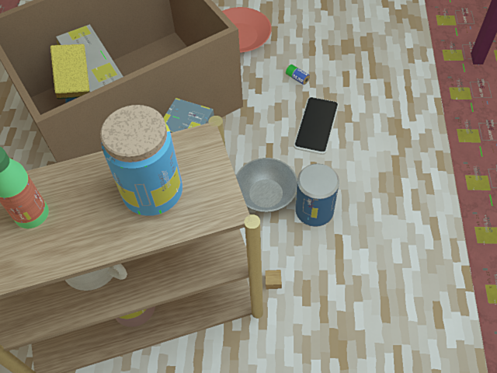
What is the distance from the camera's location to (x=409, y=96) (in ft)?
4.124

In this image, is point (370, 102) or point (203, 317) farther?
point (370, 102)

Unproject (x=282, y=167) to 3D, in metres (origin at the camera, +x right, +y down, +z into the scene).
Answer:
(0.066, -0.037, 1.132)

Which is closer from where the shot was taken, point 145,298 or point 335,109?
point 145,298

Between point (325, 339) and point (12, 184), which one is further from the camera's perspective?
point (325, 339)

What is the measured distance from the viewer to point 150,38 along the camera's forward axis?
1358 millimetres

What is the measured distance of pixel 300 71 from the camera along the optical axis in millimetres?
1272

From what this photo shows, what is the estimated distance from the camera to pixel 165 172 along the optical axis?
677 millimetres

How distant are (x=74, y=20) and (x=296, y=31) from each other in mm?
508

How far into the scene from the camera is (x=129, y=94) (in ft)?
3.406

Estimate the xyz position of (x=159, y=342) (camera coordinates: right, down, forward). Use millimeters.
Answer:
(-150, 263, 974)

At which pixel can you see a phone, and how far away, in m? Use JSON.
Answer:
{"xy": [316, 126], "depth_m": 1.211}

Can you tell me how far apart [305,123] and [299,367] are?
51.0cm

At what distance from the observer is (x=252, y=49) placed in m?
1.317

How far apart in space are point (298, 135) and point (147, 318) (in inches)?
19.03

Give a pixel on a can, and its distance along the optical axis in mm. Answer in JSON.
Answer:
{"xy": [316, 194], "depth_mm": 1000}

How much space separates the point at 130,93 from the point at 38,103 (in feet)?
1.145

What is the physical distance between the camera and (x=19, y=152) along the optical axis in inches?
47.63

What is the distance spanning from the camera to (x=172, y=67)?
41.28 inches
